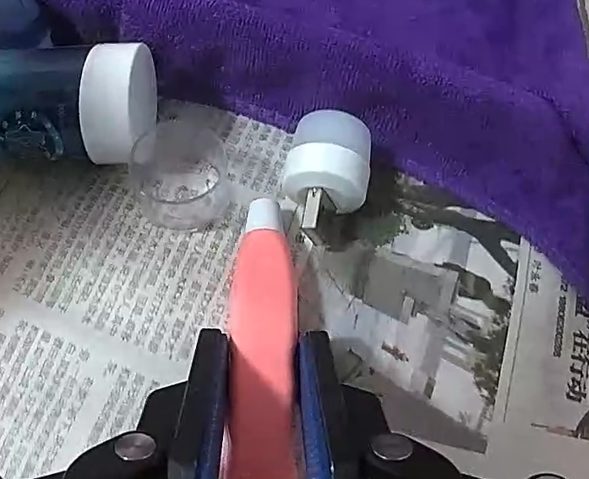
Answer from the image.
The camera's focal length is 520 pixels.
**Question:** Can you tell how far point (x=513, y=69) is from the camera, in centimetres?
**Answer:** 17.4 cm

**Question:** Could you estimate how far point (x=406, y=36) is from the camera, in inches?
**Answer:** 7.2 in

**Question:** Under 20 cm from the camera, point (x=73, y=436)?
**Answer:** Yep

